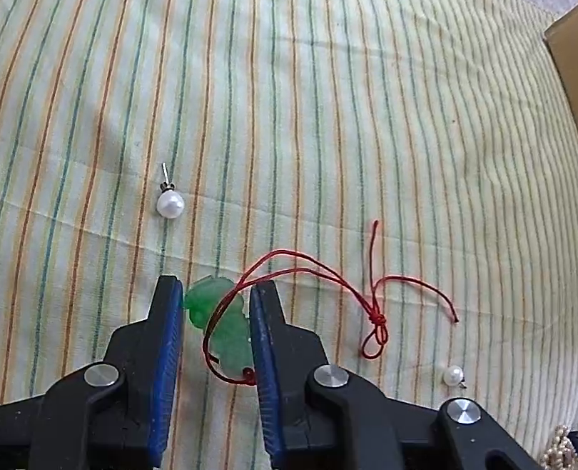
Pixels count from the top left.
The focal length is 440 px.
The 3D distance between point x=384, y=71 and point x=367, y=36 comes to 2.0 centimeters.
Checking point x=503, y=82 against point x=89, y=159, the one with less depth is point x=89, y=159.
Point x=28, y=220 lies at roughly 12.0 centimeters from the camera.
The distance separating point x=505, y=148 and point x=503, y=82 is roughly 5.0 centimeters.
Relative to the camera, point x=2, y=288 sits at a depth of 11.2 centimeters.
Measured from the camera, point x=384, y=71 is 19.7 centimeters away.
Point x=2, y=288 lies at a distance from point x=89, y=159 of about 5.1 centimeters.
